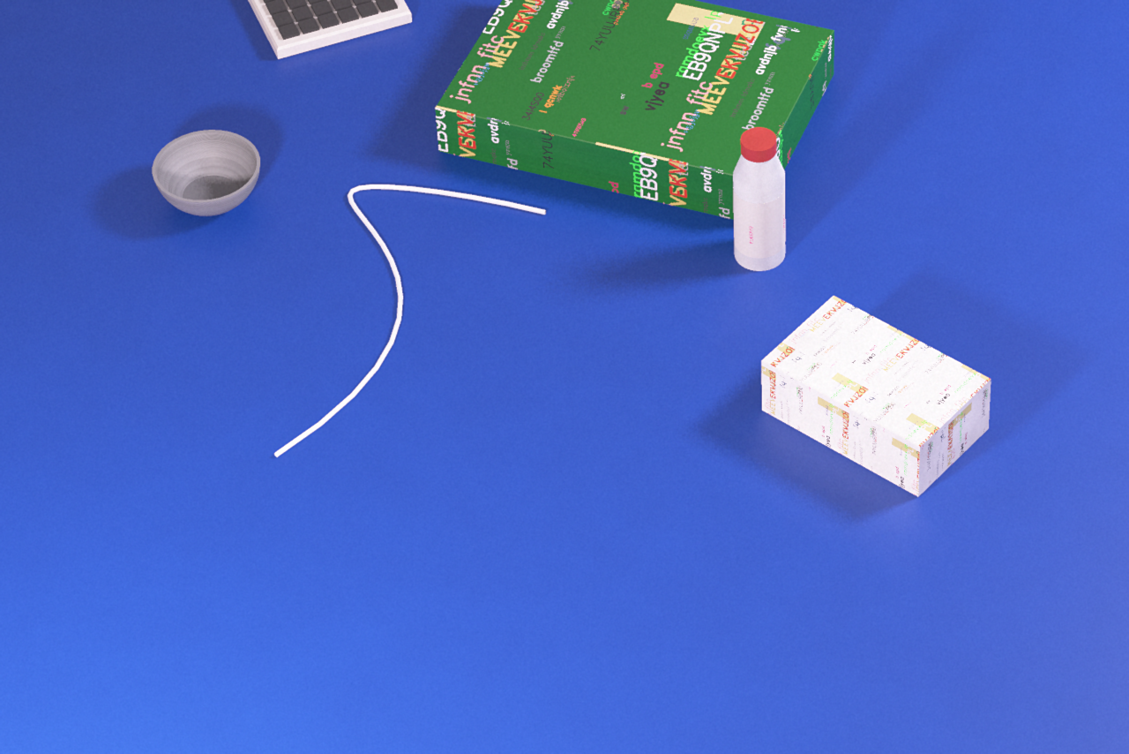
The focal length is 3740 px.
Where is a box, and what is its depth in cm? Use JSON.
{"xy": [876, 395], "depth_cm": 300.7}
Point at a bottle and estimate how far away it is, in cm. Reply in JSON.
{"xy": [758, 202], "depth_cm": 314.4}
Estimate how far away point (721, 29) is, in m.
3.346
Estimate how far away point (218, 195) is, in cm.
329.3
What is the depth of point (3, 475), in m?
3.070
